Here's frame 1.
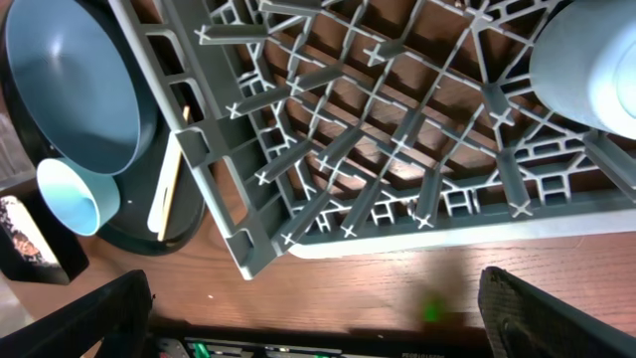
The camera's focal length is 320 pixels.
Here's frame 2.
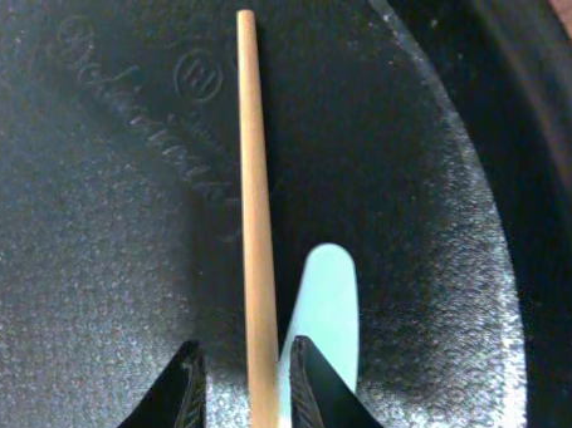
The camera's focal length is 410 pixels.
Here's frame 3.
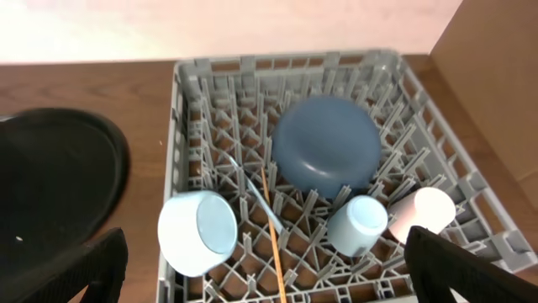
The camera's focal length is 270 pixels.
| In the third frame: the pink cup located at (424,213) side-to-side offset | Right: 22.1 centimetres |
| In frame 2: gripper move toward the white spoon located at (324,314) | Right: 1.9 centimetres / up: 0.9 centimetres / forward: 1.1 centimetres |
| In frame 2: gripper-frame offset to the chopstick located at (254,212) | Right: 0.1 centimetres / up: 3.2 centimetres / forward: 2.1 centimetres |
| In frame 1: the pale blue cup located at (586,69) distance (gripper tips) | 15.2 centimetres |
